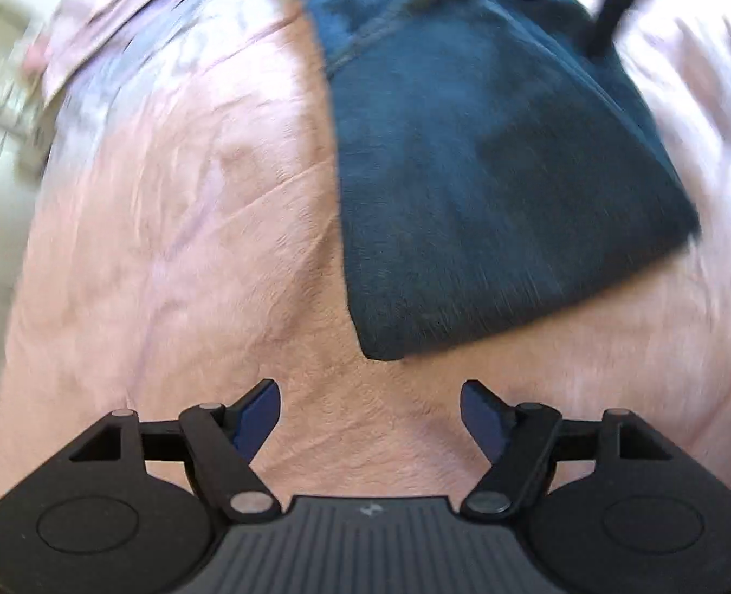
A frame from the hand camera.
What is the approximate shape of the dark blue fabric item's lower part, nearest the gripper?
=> Roughly four-sided, widening towards the bottom
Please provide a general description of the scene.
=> An open black gripper is seen at the bottom of the view, above a wrinkled, pinkish-peach fabric surface. A dark blue fabric item lies on that surface towards the top, and other fabric is partly visible at the upper left. Parts of the image are blurred.
Estimate how far the spot at pixel column 296, row 467 lies from the spot at column 124, row 14 in the physical scene. (in centimetres)
=> The distance is about 107.1 cm.
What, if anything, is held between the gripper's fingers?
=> Nothing; the fingers are open and empty
